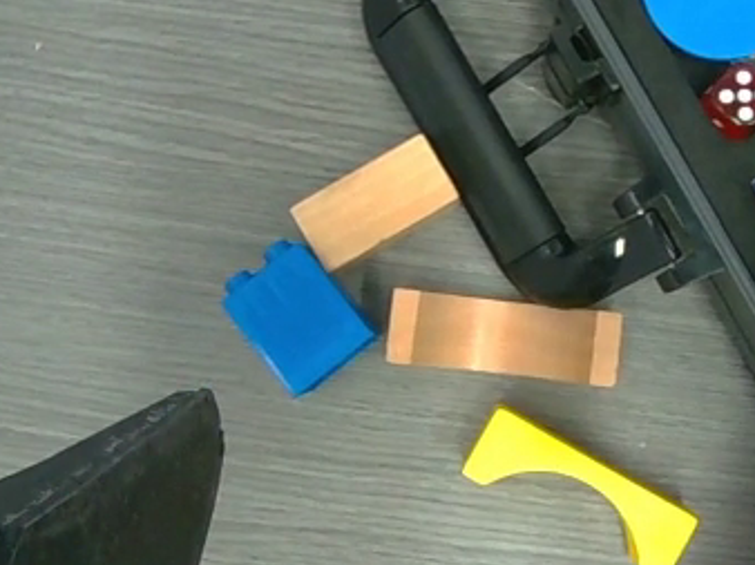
Would the blue block located at (295,315) be too wide for fingers opened to 0.06 m? Answer yes or no.
No.
In the image, going from the wooden block located at (380,199) to the blue block located at (295,315), is the direction up or down?
Down.
Is a finger opening of 0.05 m wide enough for the wooden block located at (380,199)? Answer yes or no.
Yes.
